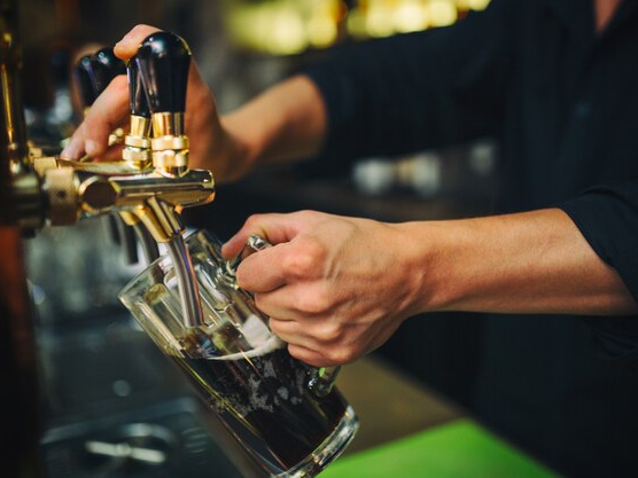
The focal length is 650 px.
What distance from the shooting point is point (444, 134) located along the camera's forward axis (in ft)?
4.34

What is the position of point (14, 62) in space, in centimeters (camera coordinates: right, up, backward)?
(-26, 15, -56)

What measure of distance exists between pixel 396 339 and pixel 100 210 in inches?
76.7

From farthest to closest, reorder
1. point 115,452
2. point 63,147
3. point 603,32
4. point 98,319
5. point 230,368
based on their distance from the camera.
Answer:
point 98,319 → point 115,452 → point 603,32 → point 63,147 → point 230,368

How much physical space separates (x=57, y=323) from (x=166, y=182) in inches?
58.6

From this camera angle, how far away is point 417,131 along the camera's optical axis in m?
1.28

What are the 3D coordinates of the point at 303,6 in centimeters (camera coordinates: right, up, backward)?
(-8, 120, -334)

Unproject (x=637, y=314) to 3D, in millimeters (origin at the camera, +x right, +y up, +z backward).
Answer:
(324, -77, -655)

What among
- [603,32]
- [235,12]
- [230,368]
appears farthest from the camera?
[235,12]

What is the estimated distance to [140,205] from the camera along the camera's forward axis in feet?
1.55

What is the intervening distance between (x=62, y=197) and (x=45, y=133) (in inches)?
21.7

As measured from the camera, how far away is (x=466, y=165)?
7.66 feet

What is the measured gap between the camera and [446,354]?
207 cm

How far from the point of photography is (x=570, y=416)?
39.9 inches

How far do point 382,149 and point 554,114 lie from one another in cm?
34

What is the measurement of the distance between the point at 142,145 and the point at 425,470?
66 cm

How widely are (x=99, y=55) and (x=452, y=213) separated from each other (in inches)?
71.0

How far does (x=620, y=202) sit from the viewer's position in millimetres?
635

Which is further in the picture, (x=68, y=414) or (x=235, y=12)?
(x=235, y=12)

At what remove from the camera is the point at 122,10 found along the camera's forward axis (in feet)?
11.6

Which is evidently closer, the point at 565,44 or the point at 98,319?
the point at 565,44

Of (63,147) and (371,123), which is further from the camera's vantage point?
(371,123)

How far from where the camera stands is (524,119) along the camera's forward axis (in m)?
1.13
